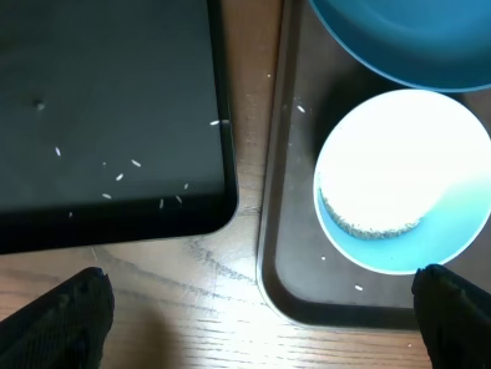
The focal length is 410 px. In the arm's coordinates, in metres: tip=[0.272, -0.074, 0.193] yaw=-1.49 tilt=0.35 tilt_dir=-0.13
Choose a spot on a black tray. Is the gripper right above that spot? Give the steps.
Black tray: at (41, 70)
Spot straight below the gripper: (237, 161)
Error right in the picture ≈ -0.137 m
Error up in the picture ≈ 0.063 m
Picture right, in the arm's axes = (cos(yaw), sin(yaw)) = (cos(-1.49), sin(-1.49)) = (0.081, -0.997)
Picture up, in the arm's axes = (-sin(yaw), cos(yaw)) = (0.997, 0.081)
Move = error right · picture right + error up · picture up = -0.137 · (0.081, -0.997) + 0.063 · (0.997, 0.081) = (0.052, 0.142) m
Target = tip + move = (0.272, -0.074) + (0.052, 0.142) = (0.324, 0.068) m
Distance to move = √(0.052² + 0.142²) = 0.151 m
Lined up (within 0.02 m)? 0.151 ≥ 0.02, so no
